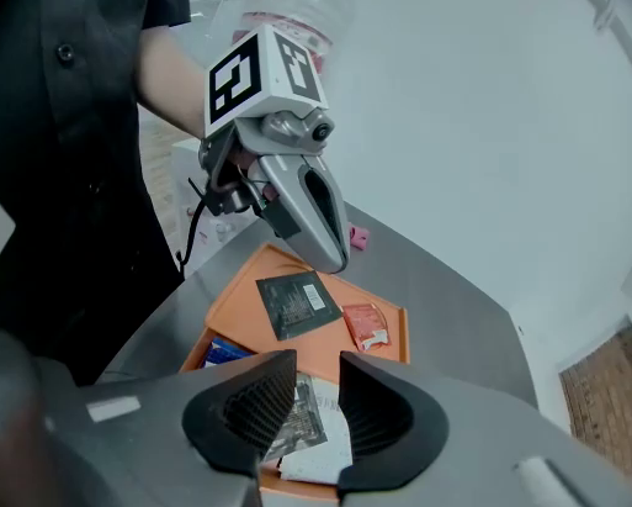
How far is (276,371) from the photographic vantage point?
9.2 centimetres

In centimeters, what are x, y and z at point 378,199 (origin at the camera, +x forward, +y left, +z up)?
(63.9, -22.5, 19.7)

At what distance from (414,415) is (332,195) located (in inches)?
6.58

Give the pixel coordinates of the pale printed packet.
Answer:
(330, 439)

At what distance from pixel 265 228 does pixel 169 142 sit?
9.256 ft

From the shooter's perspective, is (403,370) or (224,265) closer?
(403,370)

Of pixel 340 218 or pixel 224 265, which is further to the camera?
pixel 224 265

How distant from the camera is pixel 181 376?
0.212 feet

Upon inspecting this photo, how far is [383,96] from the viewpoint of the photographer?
0.455 m

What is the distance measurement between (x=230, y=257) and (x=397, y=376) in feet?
1.031

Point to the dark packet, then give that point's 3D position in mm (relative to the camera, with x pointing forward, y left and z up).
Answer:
(297, 302), at (219, 23, -59)

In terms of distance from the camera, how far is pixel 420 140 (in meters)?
0.488

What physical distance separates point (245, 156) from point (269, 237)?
0.269m

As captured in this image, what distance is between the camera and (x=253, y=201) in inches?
7.06

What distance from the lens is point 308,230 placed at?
0.437 ft

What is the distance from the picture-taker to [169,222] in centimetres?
122.0

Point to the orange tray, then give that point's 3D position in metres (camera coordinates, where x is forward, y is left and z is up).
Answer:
(318, 344), at (0.192, -0.002, -0.101)

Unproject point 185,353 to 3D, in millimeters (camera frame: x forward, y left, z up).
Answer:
(186, 163, -121)

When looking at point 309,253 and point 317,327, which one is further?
point 317,327

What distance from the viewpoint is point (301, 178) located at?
143mm

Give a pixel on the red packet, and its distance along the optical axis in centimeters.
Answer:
[366, 323], 22.5 centimeters
